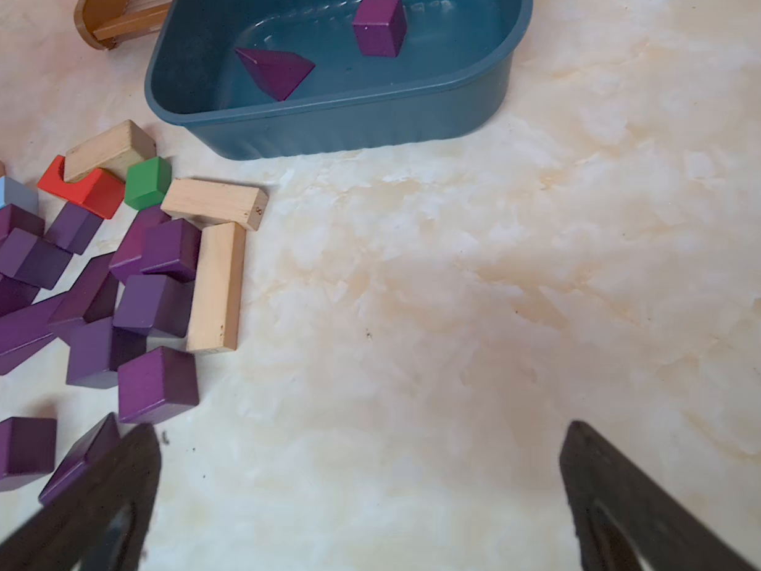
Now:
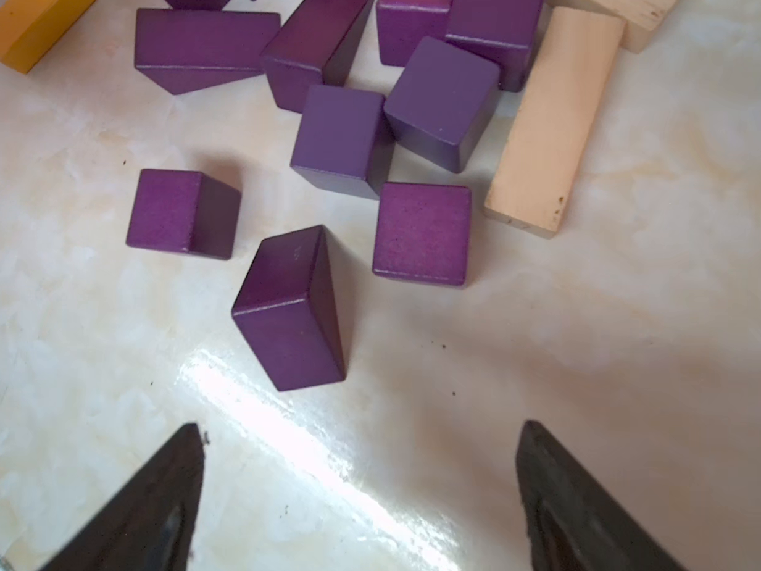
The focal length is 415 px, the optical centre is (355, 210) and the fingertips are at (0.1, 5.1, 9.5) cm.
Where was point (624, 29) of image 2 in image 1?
[235, 226]
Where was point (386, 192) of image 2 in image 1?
[121, 370]
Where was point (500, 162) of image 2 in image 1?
[189, 322]
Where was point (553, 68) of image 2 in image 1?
[206, 260]
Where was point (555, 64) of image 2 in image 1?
[207, 257]
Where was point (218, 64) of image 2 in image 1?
[25, 342]
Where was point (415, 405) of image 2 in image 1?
[185, 496]
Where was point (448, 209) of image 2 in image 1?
[152, 363]
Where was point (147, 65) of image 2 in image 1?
out of view
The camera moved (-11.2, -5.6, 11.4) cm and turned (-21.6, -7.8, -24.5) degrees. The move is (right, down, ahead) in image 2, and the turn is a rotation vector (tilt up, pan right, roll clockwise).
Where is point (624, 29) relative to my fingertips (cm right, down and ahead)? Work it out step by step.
In image 1: (235, 226)
Lens distortion: small
Corrected for the turn = (235, 226) rotated by (21.6, 7.8, 24.5) degrees = (325, 27)
Disparity in x = 325 − 624 = -299 px
Pixels from centre = 325 − 355 = -30 px
Depth = (focal length × move right − pixels from centre × move ahead) ÷ disparity = (415 × (-11.2) − (-30) × 11.4) ÷ (-299) = (-4648 − (-342)) ÷ (-299) = -4306 ÷ (-299) = 14.4 cm
Right of the camera ≈ 9.3 cm
Down from the camera ≈ -5.8 cm
Offset = (right, down, depth) − fingertips = (9.3, -5.8, 14.4) − (0.1, 5.1, 9.5) = (9.2, -10.9, 4.9) cm
Is that point where the fingertips would close? no
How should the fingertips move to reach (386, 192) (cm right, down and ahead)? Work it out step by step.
In image 1: (121, 370)
Lens distortion: small
Corrected for the turn = (121, 370) rotated by (21.6, 7.8, 24.5) degrees = (186, 118)
Disparity in x = 186 − 386 = -200 px
Pixels from centre = 186 − 355 = -169 px
Depth = (focal length × move right − pixels from centre × move ahead) ÷ disparity = (415 × (-11.2) − (-169) × 11.4) ÷ (-200) = (-4648 − (-1926.6)) ÷ (-200) = -2721.4 ÷ (-200) = 13.6 cm
Right of the camera = (x − centre x) × depth ÷ focal length = (386 − 355) × 13.6 ÷ 415 = 1.0 cm
Down from the camera = (y − centre y) × depth ÷ focal length = (192 − 210) × 13.6 ÷ 415 = -0.6 cm
Offset = (right, down, depth) − fingertips = (1.0, -0.6, 13.6) − (0.1, 5.1, 9.5) = (0.9, -5.7, 4.1) cm
Is that point where the fingertips would close? no
